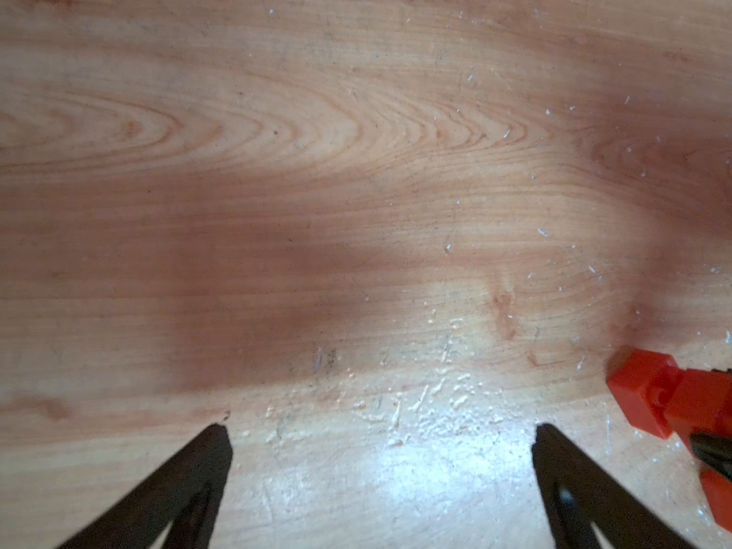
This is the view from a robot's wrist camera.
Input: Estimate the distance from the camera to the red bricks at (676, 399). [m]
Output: 0.155 m
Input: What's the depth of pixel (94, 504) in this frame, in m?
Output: 0.130 m
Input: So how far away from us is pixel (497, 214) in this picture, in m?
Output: 0.170 m
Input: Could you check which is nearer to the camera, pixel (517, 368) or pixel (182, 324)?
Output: pixel (182, 324)
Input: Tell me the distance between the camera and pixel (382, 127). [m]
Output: 0.160 m
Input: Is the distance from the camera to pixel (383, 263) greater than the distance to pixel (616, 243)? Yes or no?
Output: no
